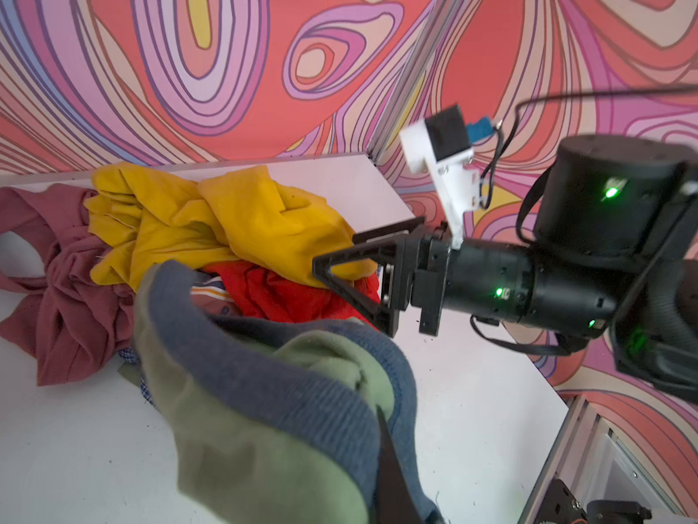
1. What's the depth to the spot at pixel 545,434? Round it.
The depth is 50 cm.
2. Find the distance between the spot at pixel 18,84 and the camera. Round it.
It's 36 cm away.
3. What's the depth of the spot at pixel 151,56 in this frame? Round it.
Depth: 42 cm.
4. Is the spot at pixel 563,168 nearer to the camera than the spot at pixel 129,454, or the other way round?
The spot at pixel 563,168 is nearer.
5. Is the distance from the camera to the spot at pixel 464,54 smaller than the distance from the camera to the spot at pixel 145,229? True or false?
false
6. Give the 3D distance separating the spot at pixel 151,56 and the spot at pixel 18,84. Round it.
Roughly 15 cm.
